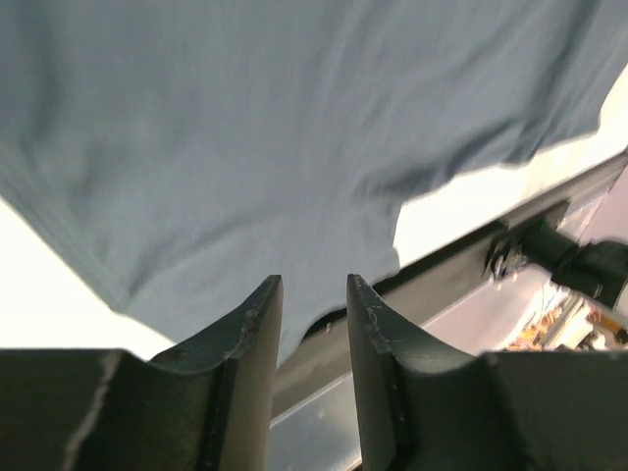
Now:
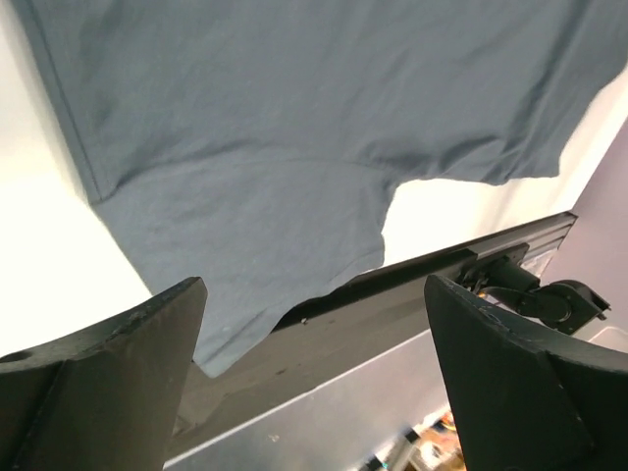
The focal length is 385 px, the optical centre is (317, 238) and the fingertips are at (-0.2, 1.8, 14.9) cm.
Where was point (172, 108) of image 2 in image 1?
[160, 220]
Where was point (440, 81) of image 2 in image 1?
[434, 98]
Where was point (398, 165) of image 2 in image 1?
[399, 188]
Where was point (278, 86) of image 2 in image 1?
[256, 168]
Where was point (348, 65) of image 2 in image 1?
[326, 124]
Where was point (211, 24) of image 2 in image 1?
[178, 147]
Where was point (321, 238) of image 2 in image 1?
[330, 266]
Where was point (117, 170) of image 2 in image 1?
[126, 281]
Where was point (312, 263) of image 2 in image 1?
[326, 286]
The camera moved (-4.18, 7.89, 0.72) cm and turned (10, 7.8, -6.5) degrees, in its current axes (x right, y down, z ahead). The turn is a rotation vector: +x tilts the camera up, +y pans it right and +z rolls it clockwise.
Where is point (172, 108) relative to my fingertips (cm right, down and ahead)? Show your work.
In image 1: (160, 220)
Lens distortion: small
Corrected for the turn = (160, 220) rotated by (-10, -7.8, 6.5) degrees = (94, 266)
Shift in y = 266 - 108 = 158 px
Pixels from centre = 266 - 238 = 28 px
Depth = (focal length * move down - pixels from centre * move ahead) / shift = (385 * 7.89 - 28 * 0.72) / 158 = (3037.65 - 20.16) / 158 = 3017.49 / 158 = 19.1 cm
Right of the camera = (x - centre x) * depth / focal length = (172 - 317) * 19.1 / 385 = -7.2 cm
Down from the camera = (y - centre y) * depth / focal length = (108 - 238) * 19.1 / 385 = -6.4 cm
From the fingertips = (right, down, depth) - fingertips = (-7.2, -6.4, 19.1) - (-0.2, 1.8, 14.9) = (-7.0, -8.2, 4.2) cm
Would the fingertips close on that exact spot? no
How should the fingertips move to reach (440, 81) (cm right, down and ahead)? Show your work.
In image 1: (434, 98)
Lens distortion: small
Corrected for the turn = (434, 98) rotated by (-10, -7.8, 6.5) degrees = (385, 183)
Shift in y = 183 - 81 = 102 px
Pixels from centre = 183 - 238 = -55 px
Depth = (focal length * move down - pixels from centre * move ahead) / shift = (385 * 7.89 - (-55) * 0.72) / 102 = (3037.65 - (-39.6)) / 102 = 3077.25 / 102 = 30.2 cm
Right of the camera = (x - centre x) * depth / focal length = (440 - 317) * 30.2 / 385 = 9.6 cm
Down from the camera = (y - centre y) * depth / focal length = (81 - 238) * 30.2 / 385 = -12.3 cm
From the fingertips = (right, down, depth) - fingertips = (9.6, -12.3, 30.2) - (-0.2, 1.8, 14.9) = (9.8, -14.1, 15.3) cm
Would the fingertips close on that exact spot? no
